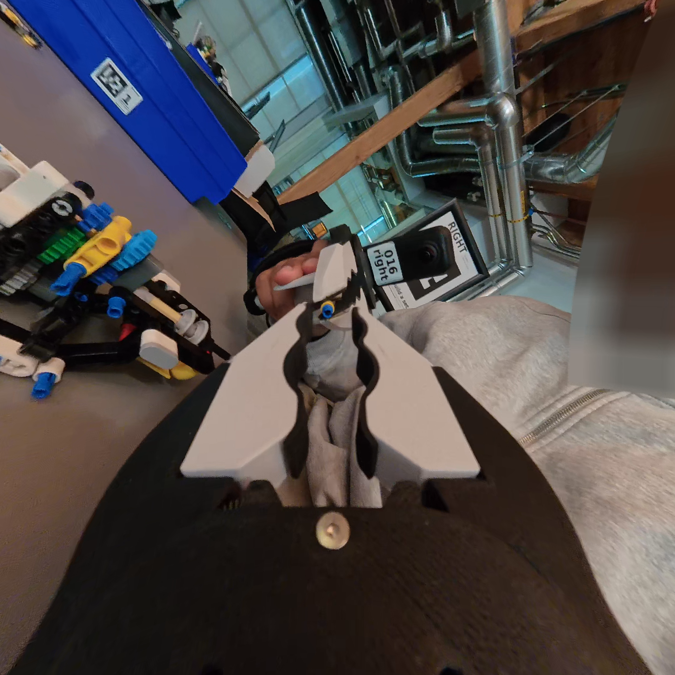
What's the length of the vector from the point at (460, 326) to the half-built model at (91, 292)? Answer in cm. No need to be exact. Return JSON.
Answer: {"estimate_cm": 34}
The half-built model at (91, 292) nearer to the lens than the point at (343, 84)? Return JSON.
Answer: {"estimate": true}
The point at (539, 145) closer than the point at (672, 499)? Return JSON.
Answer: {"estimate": false}
